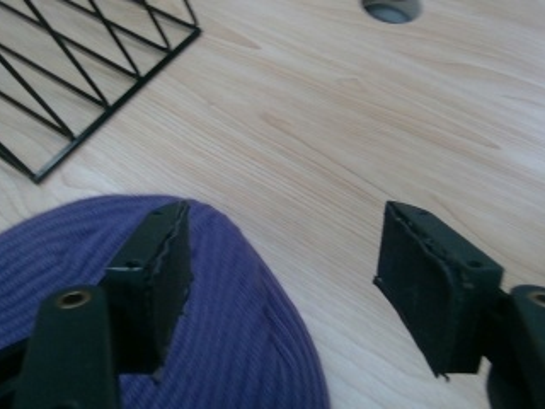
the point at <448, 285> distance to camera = 73 mm.
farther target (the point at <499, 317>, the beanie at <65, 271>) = The beanie at <65, 271>.
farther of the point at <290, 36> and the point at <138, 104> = The point at <290, 36>.
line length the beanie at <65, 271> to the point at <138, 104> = 119 mm.
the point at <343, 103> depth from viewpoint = 252 mm.
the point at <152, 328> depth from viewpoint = 71 mm.
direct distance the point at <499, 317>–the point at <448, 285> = 10 mm.
